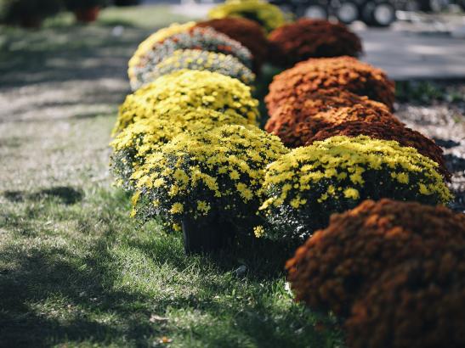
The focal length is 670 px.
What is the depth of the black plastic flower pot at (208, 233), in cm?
480.5
